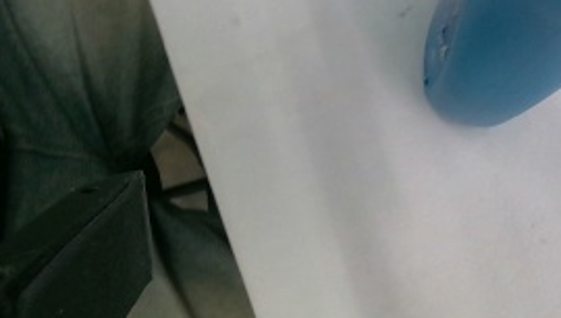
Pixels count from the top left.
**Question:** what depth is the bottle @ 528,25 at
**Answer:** Around 0.107m.

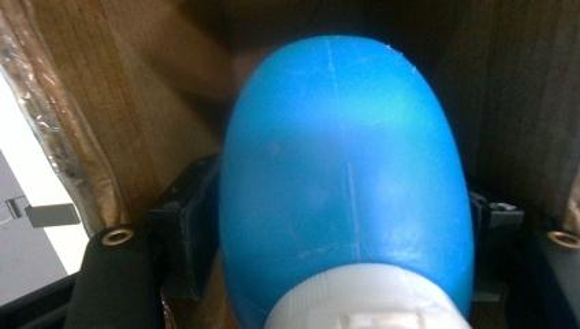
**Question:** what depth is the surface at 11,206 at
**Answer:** Around 0.291m.

